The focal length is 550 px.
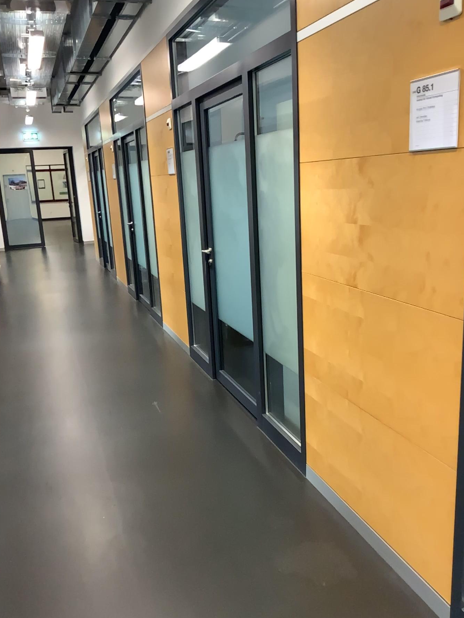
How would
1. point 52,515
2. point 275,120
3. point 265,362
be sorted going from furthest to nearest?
point 265,362 > point 275,120 > point 52,515

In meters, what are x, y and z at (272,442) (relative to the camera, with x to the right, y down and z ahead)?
(0.23, 0.77, 3.18)

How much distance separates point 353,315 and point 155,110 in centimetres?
322

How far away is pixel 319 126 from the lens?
2.27 meters

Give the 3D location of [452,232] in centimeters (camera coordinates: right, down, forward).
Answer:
(65, -23, 163)

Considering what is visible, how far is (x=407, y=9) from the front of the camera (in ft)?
5.54

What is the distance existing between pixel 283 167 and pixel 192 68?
1460 mm

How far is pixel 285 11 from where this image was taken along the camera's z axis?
243 centimetres

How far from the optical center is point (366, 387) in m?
2.20

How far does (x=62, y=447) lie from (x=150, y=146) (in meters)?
2.83

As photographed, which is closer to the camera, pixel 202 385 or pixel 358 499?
pixel 358 499

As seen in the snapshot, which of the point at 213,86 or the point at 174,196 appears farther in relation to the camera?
the point at 174,196

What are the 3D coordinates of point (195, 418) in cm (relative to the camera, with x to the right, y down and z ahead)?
(-24, 71, 355)

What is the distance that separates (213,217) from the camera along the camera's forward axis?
12.8ft

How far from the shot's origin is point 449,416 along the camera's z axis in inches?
68.5

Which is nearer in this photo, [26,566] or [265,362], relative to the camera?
[26,566]

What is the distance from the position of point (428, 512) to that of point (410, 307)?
71 cm

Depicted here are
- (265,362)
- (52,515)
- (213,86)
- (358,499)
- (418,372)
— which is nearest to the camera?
(418,372)

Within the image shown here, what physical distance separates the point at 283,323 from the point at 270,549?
1179 millimetres

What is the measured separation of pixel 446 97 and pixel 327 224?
0.83m

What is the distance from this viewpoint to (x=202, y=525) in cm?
247

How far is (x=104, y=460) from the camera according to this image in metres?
3.06

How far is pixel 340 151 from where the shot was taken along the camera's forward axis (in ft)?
7.06
